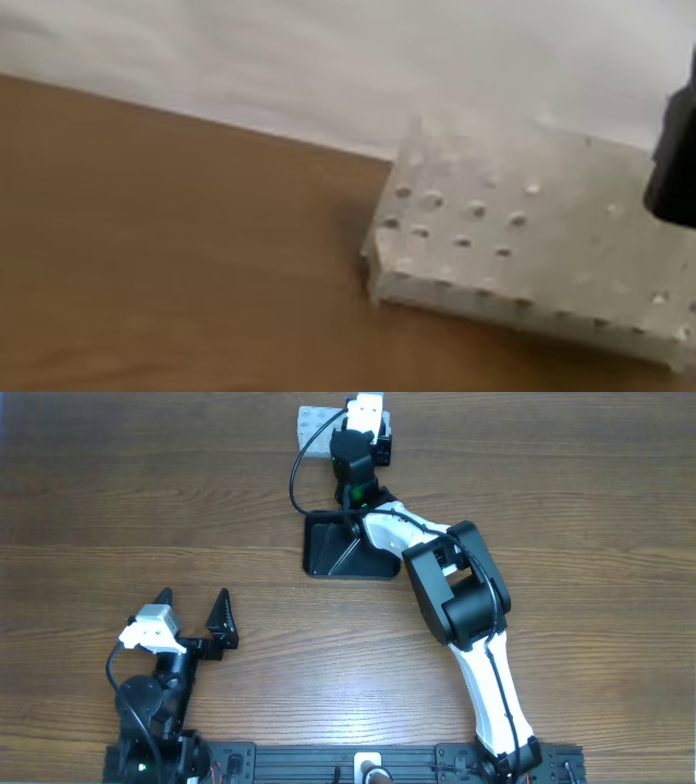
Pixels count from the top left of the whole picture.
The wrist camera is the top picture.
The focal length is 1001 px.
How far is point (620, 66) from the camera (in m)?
0.648
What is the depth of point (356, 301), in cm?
50.7
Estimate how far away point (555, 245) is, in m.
0.504
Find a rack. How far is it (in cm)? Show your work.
Location: (525, 245)
Opposite edges: (531, 330), (576, 135)
Apparent span = √((576 − 531)² + (330 − 135)²) = 200 px
Real span ≈ 10.5 cm
Depth = focal length × real span ÷ apparent span = 1001 × 10.5 ÷ 200 = 52.6 cm
